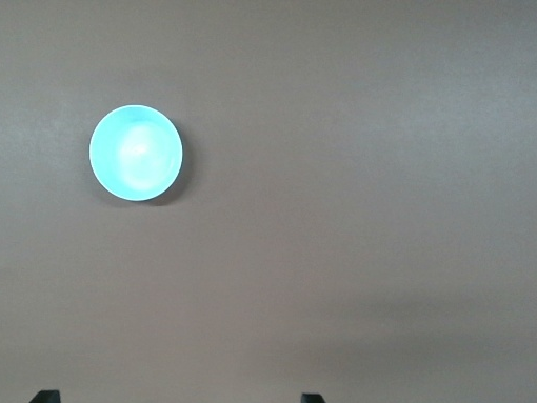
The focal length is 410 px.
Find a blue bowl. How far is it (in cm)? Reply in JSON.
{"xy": [136, 153], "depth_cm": 55.4}
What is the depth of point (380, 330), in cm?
57.9
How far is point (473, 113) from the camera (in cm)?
53.4
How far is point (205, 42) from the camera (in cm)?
53.4
